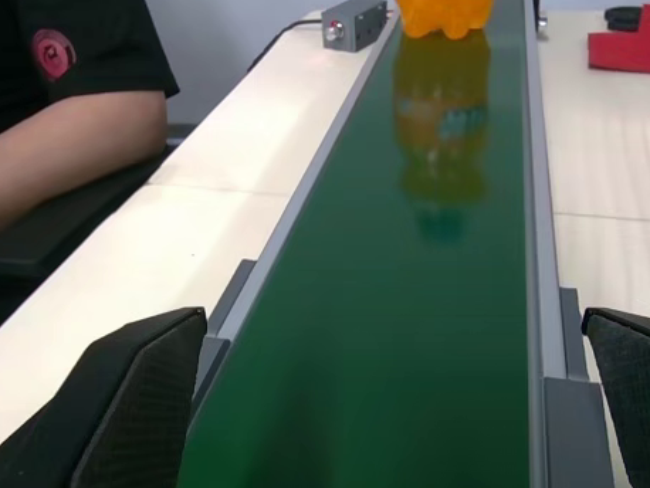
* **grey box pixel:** (356, 20)
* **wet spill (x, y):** Not visible.
